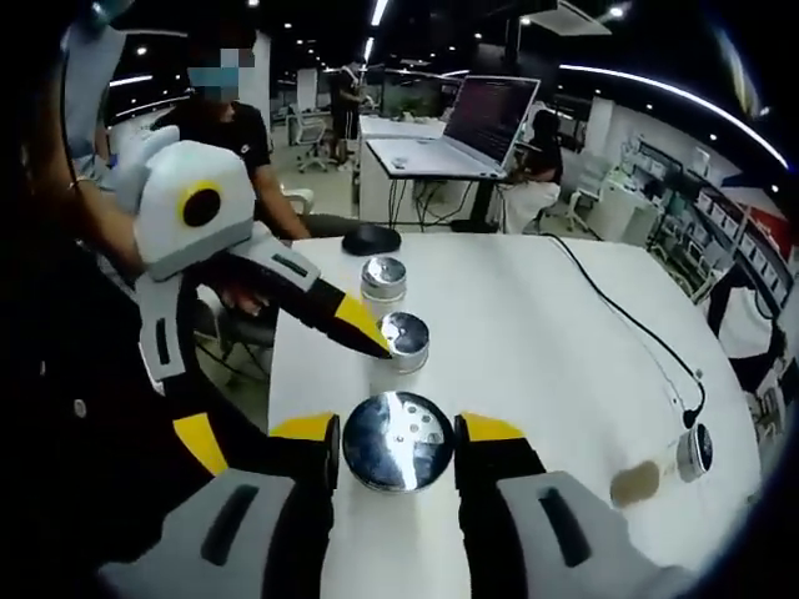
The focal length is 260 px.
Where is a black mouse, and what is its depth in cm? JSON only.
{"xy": [370, 240], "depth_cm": 43.3}
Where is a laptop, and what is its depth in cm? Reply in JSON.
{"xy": [472, 150], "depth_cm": 57.1}
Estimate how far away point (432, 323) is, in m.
0.332
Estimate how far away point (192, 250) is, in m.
0.112
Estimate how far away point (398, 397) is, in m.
0.127
